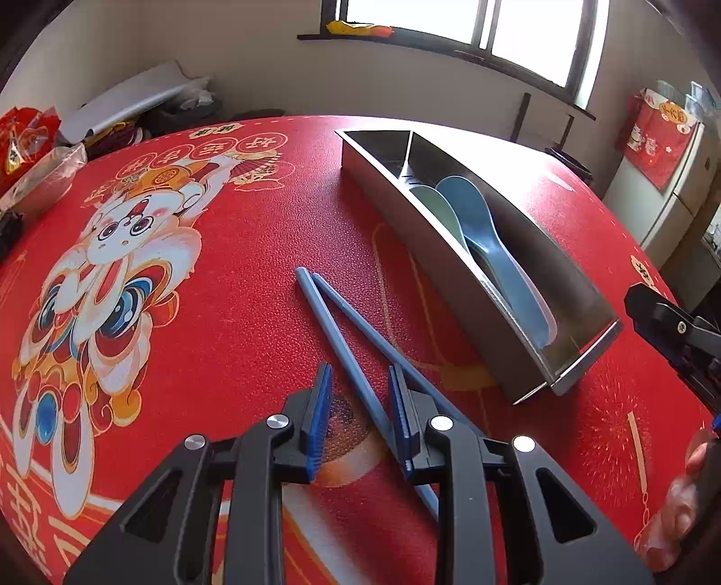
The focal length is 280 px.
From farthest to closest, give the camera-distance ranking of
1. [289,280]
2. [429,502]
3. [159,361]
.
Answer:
1. [289,280]
2. [159,361]
3. [429,502]

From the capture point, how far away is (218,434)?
10.7cm

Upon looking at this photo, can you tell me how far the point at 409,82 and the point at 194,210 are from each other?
3.653 ft

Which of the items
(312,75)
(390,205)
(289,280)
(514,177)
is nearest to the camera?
(289,280)

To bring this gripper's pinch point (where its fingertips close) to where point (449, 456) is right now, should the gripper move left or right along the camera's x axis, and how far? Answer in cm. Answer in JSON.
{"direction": "right", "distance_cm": 2.4}

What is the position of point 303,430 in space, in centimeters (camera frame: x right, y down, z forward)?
(-1.6, 3.9, 7.4)

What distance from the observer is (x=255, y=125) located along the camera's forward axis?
371 mm

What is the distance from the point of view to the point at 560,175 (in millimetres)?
382

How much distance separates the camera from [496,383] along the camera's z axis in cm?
13.5

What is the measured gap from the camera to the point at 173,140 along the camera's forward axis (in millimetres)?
349

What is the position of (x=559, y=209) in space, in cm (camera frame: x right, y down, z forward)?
(26.9, -12.1, 28.5)

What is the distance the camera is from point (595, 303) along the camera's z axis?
0.435 feet

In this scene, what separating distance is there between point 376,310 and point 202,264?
0.124 m

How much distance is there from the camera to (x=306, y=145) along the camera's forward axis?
0.312 m

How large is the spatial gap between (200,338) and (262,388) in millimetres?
49

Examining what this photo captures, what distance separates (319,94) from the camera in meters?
0.897

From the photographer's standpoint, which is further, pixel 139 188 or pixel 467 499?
pixel 139 188

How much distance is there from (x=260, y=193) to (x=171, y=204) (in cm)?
9.5

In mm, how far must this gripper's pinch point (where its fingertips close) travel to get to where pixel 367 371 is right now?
7

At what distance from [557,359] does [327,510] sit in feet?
0.527

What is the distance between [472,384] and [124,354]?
8.05 inches

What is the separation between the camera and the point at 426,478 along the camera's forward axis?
0.206 ft

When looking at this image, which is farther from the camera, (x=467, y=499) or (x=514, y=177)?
(x=514, y=177)

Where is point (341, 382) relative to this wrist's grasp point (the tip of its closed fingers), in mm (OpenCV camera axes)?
(-8, 6, 0)

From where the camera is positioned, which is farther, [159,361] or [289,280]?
[289,280]

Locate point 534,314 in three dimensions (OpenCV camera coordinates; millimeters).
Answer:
(99, 9, 134)

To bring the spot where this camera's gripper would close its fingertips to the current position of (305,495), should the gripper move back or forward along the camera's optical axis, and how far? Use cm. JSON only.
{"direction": "back", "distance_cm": 3.5}
